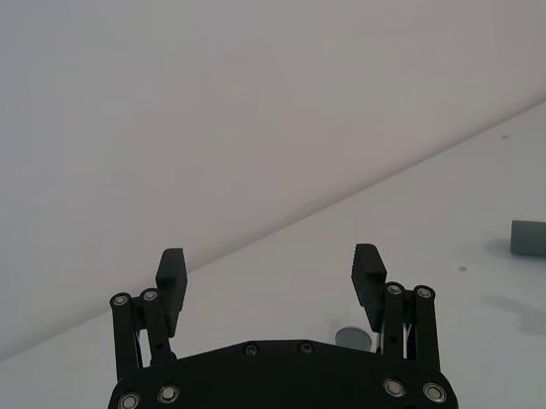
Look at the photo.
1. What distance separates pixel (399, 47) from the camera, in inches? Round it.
around 17 in
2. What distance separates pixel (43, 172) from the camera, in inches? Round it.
around 11 in
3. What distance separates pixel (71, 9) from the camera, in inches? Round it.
around 10 in
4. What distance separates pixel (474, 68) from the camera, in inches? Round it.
around 21 in
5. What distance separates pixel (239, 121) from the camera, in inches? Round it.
around 14 in
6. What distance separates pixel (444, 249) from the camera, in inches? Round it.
around 15 in
